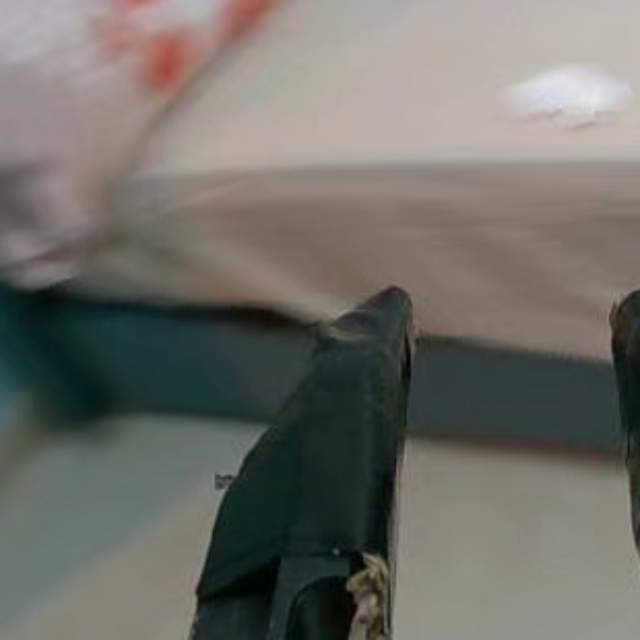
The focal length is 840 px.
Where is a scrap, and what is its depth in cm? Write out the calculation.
Position in the image: (570, 93)
Opposite edges: (509, 87), (626, 104)
Size in the image = √((626 - 509)² + (104 - 87)²) = 118 px
Physical size ≈ 11.1 cm
Distance from the camera = focal length · physical size / size in the image = 840 · 11.1 / 118 = 79.0 cm
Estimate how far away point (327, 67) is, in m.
0.894
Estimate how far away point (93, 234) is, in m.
0.819
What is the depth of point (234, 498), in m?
0.070
